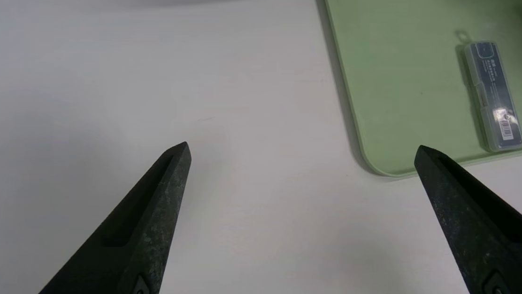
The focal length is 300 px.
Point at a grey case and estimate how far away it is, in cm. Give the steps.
Position in the image: (494, 96)
Endpoints: (478, 41), (507, 150)
Span in the image = √((507 - 478)² + (150 - 41)²) = 113 px
Physical span ≈ 12.6 cm
Distance = focal length × physical span / span in the image = 300 × 12.6 / 113 = 33.5 cm
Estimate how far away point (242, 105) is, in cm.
31.2
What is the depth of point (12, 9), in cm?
30.3
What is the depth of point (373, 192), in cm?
31.1
